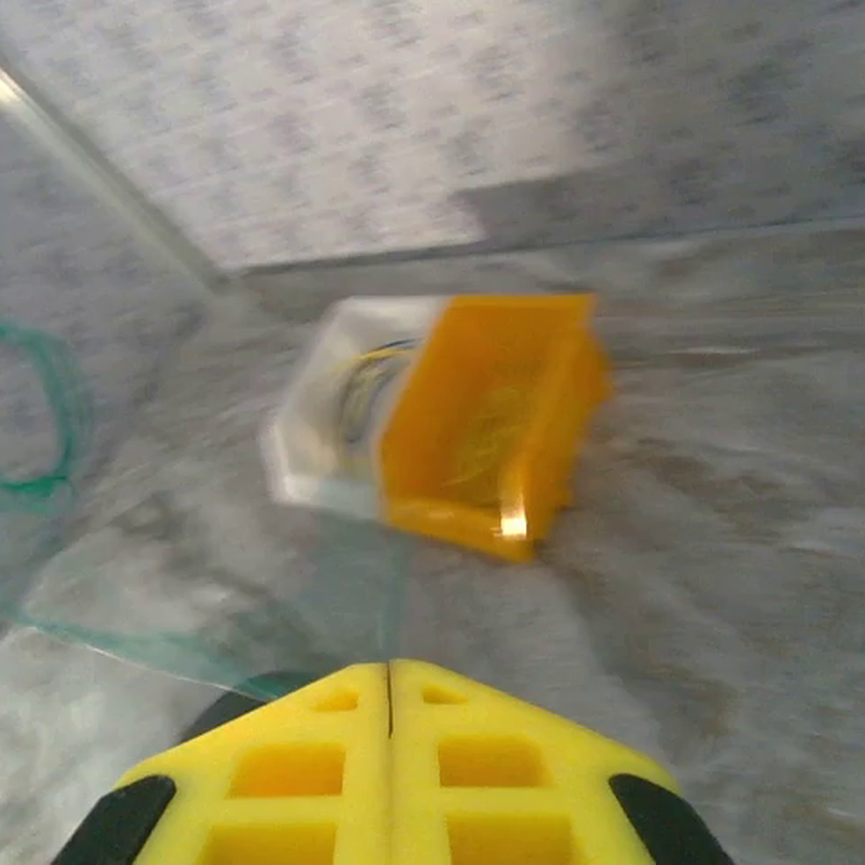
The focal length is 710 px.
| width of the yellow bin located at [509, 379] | 13.2 cm |
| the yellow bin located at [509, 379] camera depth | 56.8 cm |
